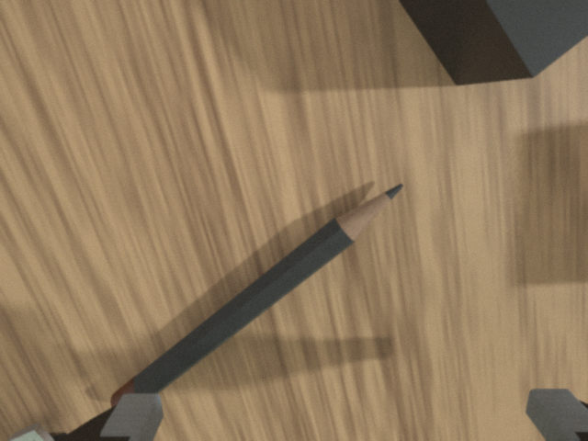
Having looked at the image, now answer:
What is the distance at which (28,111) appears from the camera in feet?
0.339

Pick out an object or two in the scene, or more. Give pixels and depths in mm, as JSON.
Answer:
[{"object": "pencil", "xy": [256, 298], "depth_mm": 110}]

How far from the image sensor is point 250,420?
136mm

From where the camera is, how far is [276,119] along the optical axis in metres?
0.104

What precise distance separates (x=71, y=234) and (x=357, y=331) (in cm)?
9.6

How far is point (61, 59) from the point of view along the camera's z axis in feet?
0.325

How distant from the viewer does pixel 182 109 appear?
10.3cm

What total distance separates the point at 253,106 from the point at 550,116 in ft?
0.271

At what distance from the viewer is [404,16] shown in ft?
0.314

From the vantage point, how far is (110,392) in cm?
13.2

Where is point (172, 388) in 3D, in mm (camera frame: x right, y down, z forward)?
(-43, 59, 132)

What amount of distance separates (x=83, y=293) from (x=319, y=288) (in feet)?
0.251

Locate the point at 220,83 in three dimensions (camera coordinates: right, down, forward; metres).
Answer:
(-0.020, -0.037, 0.101)

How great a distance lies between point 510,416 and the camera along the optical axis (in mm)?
135

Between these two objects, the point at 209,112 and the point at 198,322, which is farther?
the point at 198,322

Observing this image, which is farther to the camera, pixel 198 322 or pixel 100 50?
pixel 198 322

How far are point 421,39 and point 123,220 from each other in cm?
9.9
